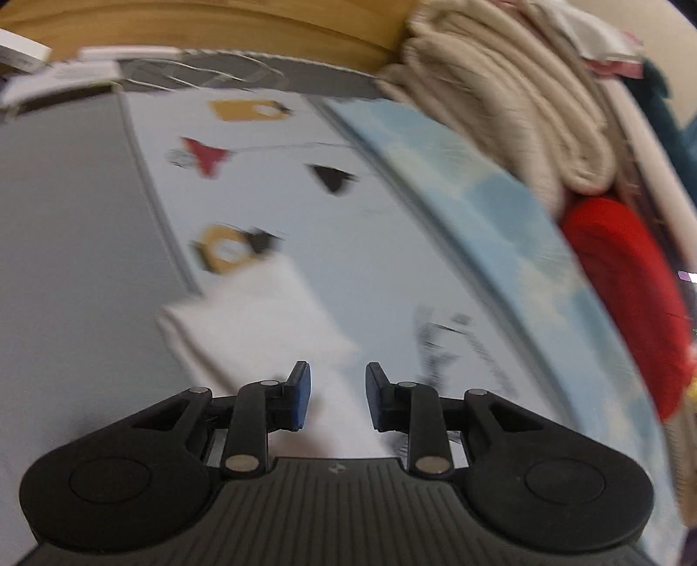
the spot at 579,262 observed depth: 51 cm.
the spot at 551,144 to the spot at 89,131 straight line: 71 cm.
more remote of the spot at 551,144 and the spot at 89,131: The spot at 551,144.
